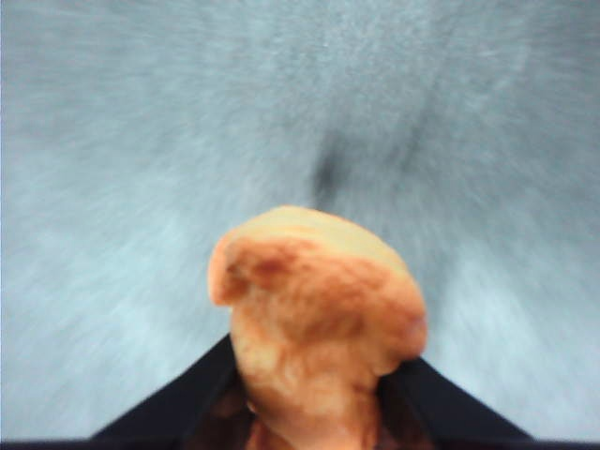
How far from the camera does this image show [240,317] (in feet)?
0.28

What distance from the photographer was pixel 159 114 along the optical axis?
15.6 centimetres

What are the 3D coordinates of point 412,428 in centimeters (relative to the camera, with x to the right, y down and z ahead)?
(1.8, 3.6, 7.4)

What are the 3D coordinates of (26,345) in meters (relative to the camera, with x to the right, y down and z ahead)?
(-0.128, 0.056, 0.193)

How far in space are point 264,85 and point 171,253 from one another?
0.07 meters

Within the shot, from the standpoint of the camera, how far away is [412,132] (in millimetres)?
142

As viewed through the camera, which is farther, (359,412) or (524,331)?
(524,331)

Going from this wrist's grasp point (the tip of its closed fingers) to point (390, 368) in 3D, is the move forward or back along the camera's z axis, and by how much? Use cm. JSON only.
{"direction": "back", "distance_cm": 3.7}

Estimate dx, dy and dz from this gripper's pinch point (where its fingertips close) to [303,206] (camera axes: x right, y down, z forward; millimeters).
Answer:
(-3, -36, 32)

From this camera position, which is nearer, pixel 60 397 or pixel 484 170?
pixel 484 170

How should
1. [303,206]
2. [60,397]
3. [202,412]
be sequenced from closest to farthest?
[202,412] < [303,206] < [60,397]

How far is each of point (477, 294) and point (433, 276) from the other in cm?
1.7

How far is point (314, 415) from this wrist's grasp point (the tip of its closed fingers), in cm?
4.5

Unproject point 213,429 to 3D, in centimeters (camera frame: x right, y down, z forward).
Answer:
(-1.7, 3.8, 7.8)

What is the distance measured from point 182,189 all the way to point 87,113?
4.6cm

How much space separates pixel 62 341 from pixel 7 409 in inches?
2.20

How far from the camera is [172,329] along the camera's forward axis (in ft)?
0.58

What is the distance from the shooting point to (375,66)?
0.14 metres

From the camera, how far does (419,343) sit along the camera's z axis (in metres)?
0.08

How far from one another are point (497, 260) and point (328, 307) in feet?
0.30

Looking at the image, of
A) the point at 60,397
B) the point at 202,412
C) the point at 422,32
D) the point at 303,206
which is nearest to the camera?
the point at 202,412

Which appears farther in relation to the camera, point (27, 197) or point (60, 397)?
point (60, 397)

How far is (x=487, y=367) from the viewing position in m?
0.16

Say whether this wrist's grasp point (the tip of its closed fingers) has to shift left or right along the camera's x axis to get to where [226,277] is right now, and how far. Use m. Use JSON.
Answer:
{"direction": "left", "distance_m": 0.017}

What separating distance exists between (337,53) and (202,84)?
0.160 feet

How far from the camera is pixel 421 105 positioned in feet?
0.46

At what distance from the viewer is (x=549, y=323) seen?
0.15m
